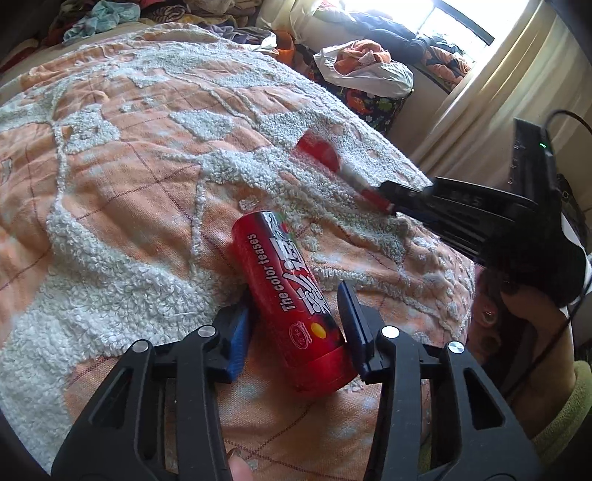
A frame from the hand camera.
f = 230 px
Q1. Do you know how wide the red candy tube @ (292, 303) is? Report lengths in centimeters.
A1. I'd say 2.7cm.

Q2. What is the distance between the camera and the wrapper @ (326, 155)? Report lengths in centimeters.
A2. Close to 17.2cm.

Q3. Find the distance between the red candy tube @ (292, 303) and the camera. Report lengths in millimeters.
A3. It's 89mm away.

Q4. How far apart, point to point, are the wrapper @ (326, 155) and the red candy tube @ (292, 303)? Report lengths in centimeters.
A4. Estimated: 12.6cm.

